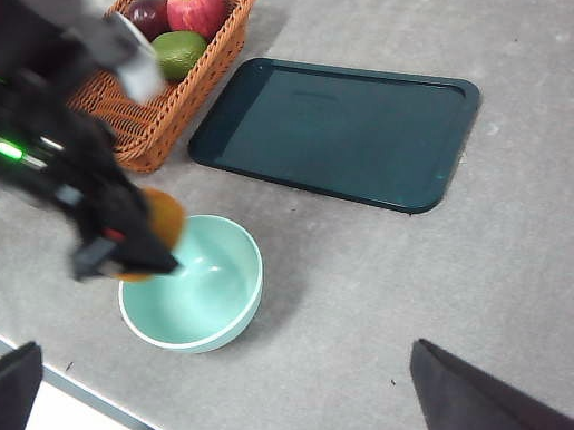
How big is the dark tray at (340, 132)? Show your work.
True size ≈ 26.9 cm
Edge pixels: (218, 98), (460, 152)
Apparent size = √((460 - 218)² + (152 - 98)²) = 248 px
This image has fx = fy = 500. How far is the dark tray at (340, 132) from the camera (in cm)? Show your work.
Distance = focal length · true size / apparent size = 500 · 26.9 / 248 = 54.2 cm
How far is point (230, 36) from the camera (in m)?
0.560
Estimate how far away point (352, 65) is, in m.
0.563
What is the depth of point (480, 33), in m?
0.535
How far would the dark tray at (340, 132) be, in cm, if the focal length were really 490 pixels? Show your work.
Distance = focal length · true size / apparent size = 490 · 26.9 / 248 = 53.1 cm
